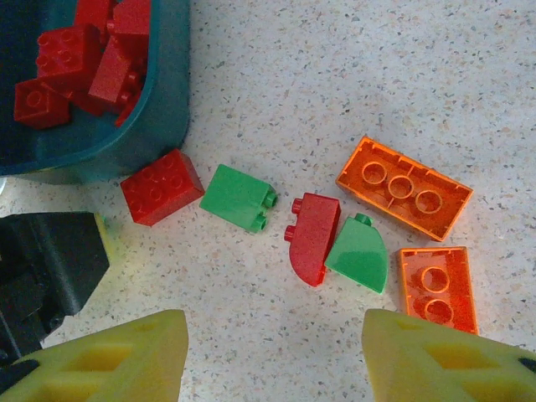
Would a gripper starting at the right edge of the image have more or less risk of hitting the orange lego near (414, 193) than one at the left edge? More.
To put the orange lego near (414, 193) at the image centre by turning the camera, should the camera turn right or left? Right.
